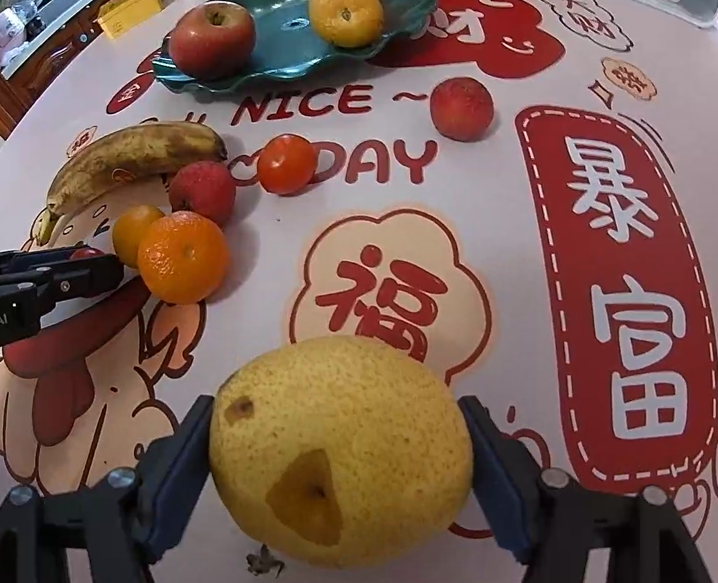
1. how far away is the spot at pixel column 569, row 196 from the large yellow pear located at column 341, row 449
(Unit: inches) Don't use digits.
six inches
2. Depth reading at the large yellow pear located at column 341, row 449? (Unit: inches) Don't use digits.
three inches
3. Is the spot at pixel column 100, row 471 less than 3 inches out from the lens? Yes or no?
no
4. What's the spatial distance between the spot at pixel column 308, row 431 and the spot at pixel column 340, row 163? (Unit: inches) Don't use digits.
six inches
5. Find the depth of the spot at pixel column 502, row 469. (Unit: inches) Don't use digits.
three inches
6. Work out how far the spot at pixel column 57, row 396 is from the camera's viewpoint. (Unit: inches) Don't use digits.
six inches
